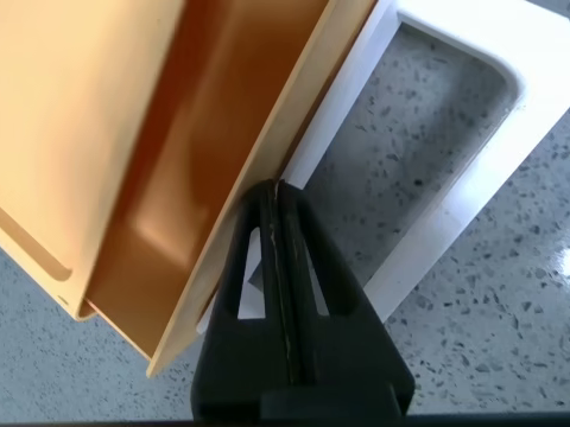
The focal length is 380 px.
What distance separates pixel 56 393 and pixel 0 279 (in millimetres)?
109

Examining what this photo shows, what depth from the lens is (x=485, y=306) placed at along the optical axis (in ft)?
0.54

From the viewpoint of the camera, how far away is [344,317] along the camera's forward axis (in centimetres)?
8.0

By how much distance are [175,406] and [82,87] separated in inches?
8.47

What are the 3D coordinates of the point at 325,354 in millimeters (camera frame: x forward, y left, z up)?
(72, -7, -26)

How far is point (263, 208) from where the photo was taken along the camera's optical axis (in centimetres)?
11.0

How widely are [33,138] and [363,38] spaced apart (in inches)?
5.00

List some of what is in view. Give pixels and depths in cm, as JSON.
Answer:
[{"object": "white loop handle", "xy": [488, 166], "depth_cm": 11.9}]

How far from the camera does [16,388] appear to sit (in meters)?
0.33

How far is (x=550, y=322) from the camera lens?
0.517ft

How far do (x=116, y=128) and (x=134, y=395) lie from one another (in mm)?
222

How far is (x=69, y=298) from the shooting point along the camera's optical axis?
0.15 metres

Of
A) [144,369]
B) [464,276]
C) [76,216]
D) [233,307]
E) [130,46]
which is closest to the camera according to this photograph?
[233,307]

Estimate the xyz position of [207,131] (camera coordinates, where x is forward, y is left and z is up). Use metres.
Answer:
(0.168, 0.035, 0.037)

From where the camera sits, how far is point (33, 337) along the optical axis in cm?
30.2

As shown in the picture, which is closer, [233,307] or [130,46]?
[233,307]

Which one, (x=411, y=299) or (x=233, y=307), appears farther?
(x=411, y=299)

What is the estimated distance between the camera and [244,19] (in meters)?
0.15
